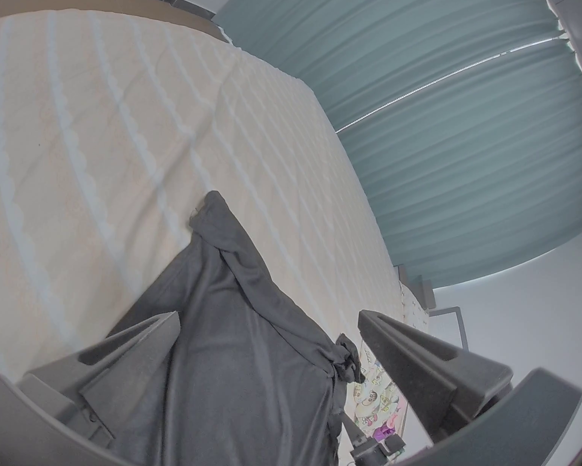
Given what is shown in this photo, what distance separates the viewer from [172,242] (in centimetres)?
19.0

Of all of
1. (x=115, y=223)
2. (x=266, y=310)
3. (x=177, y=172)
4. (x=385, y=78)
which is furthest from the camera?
(x=385, y=78)

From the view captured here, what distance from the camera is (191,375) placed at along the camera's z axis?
15.9cm

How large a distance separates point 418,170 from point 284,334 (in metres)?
1.556

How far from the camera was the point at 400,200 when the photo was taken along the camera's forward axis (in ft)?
4.877

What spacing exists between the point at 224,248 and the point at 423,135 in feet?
5.203

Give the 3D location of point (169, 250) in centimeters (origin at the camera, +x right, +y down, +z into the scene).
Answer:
(-13.0, 2.0, 18.5)

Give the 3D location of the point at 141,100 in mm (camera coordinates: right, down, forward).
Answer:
(-199, -180, 183)

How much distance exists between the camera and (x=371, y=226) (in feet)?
3.505

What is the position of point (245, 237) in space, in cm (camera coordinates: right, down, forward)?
(-5.9, 0.6, 24.8)

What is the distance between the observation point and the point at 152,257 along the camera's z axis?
16.6cm

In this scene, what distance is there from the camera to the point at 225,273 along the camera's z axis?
0.227m

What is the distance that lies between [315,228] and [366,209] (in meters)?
0.763

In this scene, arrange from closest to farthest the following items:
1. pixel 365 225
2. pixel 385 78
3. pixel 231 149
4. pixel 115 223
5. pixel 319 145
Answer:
pixel 115 223, pixel 231 149, pixel 319 145, pixel 365 225, pixel 385 78

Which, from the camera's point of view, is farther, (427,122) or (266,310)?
(427,122)

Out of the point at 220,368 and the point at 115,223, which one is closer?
the point at 115,223

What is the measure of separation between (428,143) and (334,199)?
1.141 m

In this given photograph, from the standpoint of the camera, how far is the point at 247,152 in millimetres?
339

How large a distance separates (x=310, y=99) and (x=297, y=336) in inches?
42.17

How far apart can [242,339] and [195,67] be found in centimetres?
48.2

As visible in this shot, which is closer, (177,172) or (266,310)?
(177,172)

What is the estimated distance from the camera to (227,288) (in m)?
0.227

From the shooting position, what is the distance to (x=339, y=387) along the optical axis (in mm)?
376
